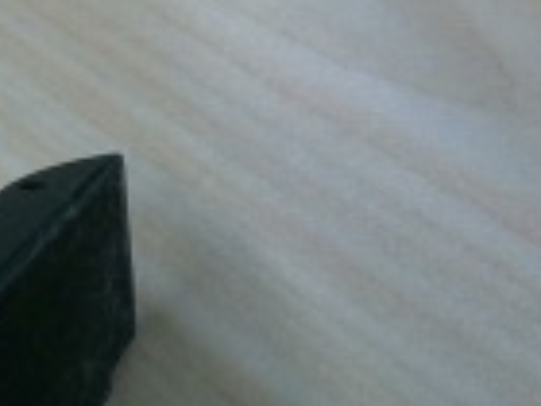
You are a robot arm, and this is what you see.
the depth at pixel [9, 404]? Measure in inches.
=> 2.7
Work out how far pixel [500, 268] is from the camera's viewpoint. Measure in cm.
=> 10.2
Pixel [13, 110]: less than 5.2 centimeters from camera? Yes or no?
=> no
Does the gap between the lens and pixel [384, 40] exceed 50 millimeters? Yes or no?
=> yes
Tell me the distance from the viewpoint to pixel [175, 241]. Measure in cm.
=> 10.9
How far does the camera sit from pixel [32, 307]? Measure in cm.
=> 7.0
